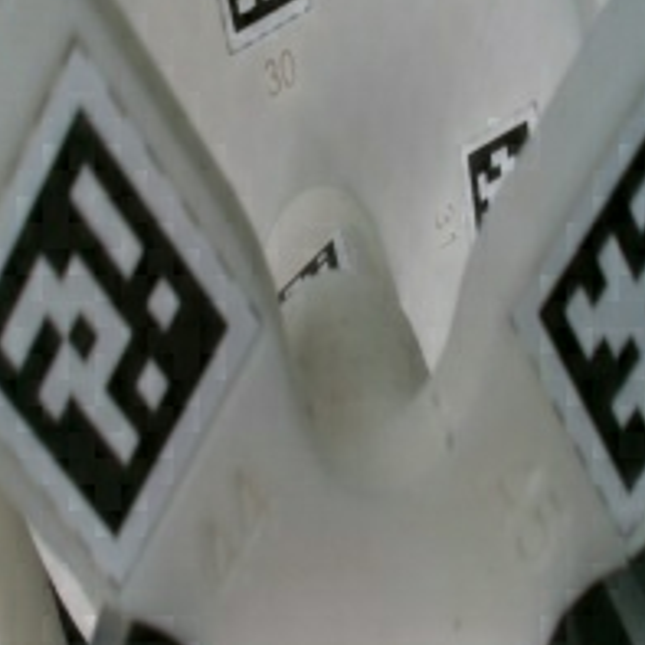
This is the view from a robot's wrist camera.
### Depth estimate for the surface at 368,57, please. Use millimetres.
158 mm

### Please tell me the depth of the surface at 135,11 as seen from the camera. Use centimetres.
15.0 cm

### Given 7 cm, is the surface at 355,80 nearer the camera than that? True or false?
False

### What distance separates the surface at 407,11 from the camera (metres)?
0.157 m

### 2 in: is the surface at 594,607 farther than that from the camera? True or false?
True

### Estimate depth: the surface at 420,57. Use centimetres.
15.9 cm

